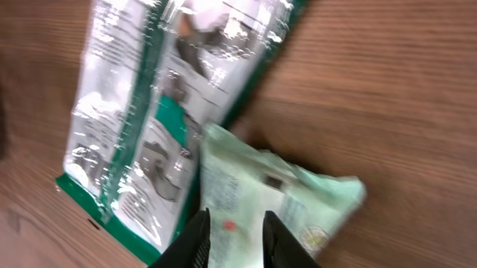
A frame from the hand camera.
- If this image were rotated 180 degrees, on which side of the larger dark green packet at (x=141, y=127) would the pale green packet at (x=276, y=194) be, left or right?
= left
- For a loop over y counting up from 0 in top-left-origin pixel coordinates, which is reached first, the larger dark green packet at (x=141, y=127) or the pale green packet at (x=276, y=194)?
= the larger dark green packet
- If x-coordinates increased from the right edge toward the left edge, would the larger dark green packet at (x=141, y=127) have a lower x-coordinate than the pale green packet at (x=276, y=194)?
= no
